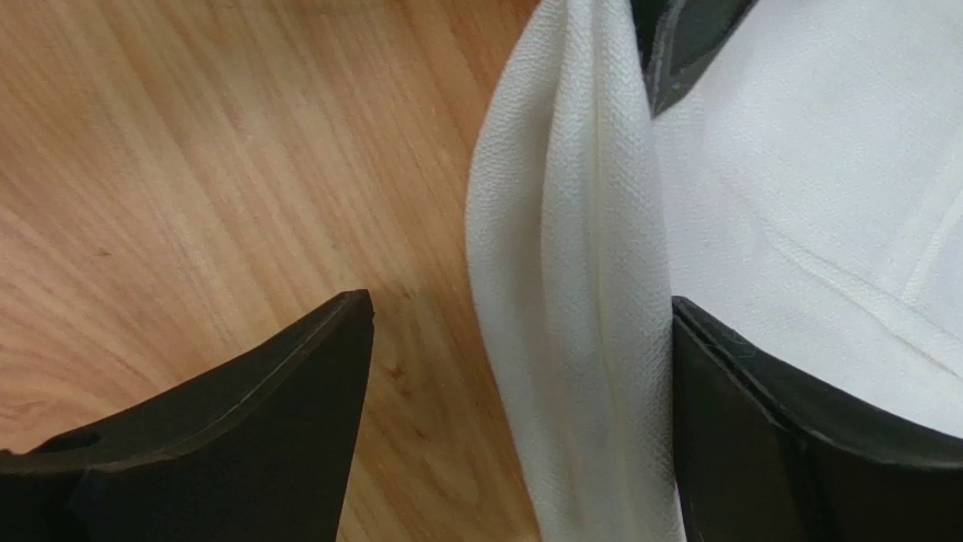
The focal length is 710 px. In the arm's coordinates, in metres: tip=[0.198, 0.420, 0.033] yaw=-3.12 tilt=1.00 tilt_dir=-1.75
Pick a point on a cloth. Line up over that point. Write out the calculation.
Cloth: pixel (918, 195)
Where the gripper would land: (495, 313)
Gap right in the image ~ 0.126 m
Gap up in the image ~ 0.031 m
Image right, in the arm's axes = (cos(yaw), sin(yaw)) = (cos(-3.12), sin(-3.12)) = (-1.000, -0.022)
Image up, in the arm's axes = (-sin(yaw), cos(yaw)) = (0.022, -1.000)
Move = gap right * image right + gap up * image up = 0.126 * (-1.000, -0.022) + 0.031 * (0.022, -1.000) = (-0.125, -0.034) m
Target = tip + move = (0.198, 0.420) + (-0.125, -0.034) = (0.073, 0.386) m
Length of the move = sqrt((-0.125)**2 + (-0.034)**2) = 0.130 m
Already lined up (within 0.02 m)? 0.130 >= 0.02, so no
